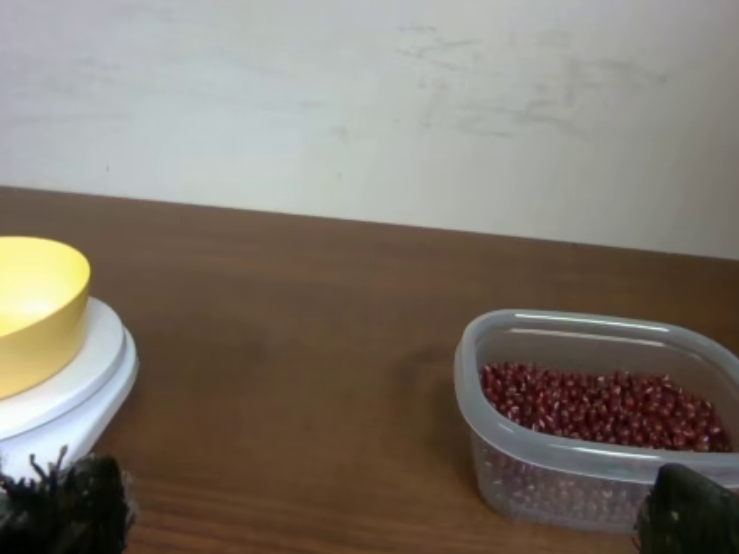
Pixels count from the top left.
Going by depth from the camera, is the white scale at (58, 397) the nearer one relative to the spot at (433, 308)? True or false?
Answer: true
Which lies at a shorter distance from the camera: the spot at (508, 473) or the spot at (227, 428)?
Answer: The spot at (508, 473) is in front.
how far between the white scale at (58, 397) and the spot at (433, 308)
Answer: Somewhere around 285mm.
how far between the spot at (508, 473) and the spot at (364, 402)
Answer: My estimate is 119mm.
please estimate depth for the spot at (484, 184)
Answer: Depth: 598mm.
